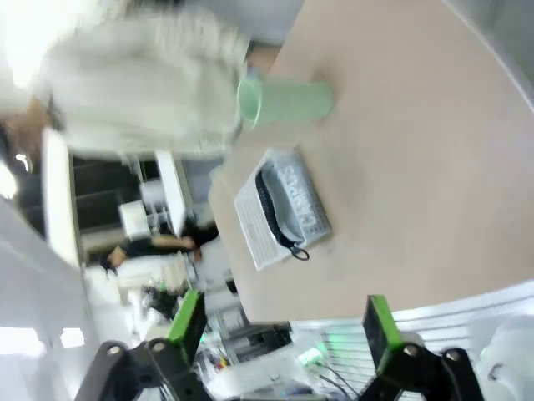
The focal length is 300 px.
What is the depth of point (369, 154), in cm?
45.8
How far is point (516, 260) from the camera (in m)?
0.271
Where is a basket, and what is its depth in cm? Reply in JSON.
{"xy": [252, 220], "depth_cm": 78.0}
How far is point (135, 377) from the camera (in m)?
0.090
